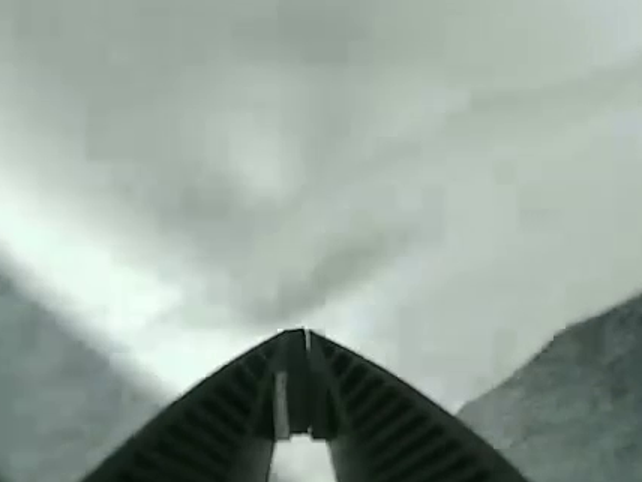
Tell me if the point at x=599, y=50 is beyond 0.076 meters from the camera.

yes

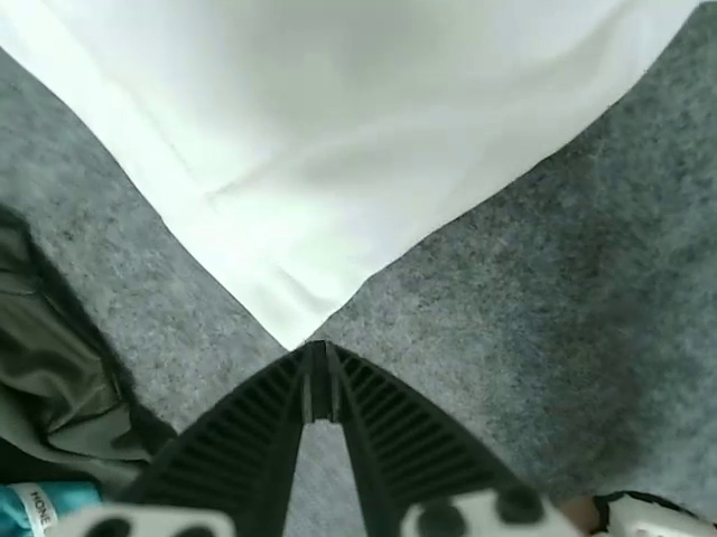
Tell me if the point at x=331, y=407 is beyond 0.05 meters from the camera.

yes

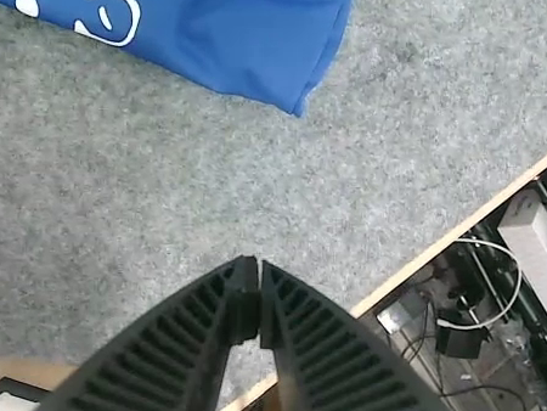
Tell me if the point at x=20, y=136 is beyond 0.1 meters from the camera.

yes

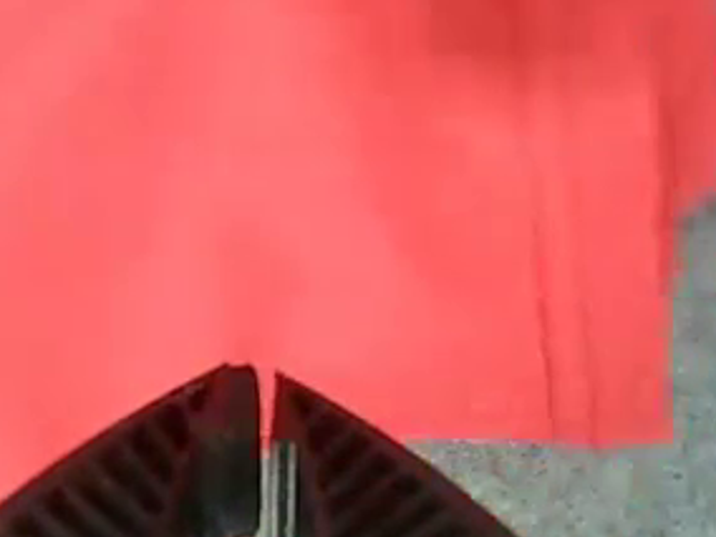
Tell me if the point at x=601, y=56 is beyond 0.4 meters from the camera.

no

